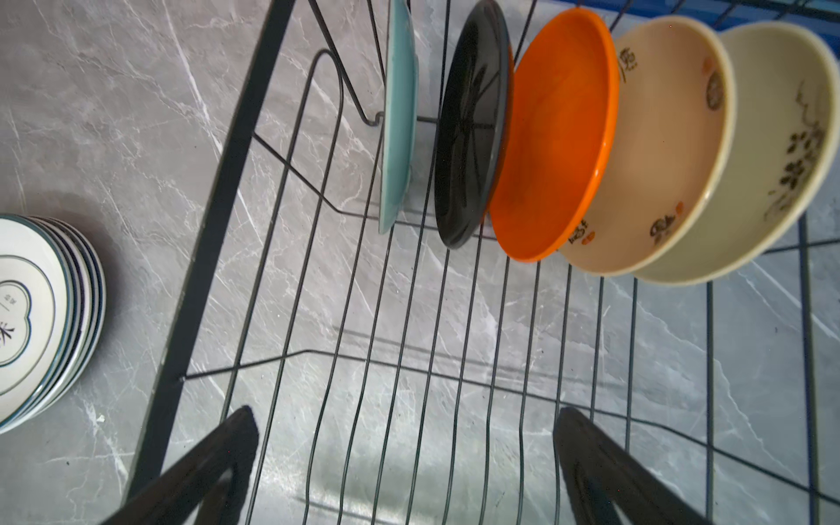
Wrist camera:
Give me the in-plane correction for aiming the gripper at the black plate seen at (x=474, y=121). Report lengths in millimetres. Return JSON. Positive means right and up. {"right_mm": 43, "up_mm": 74}
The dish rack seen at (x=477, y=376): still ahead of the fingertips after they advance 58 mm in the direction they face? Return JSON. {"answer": true}
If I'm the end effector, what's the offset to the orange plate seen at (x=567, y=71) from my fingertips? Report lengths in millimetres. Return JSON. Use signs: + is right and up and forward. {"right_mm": 103, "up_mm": 100, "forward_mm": 154}
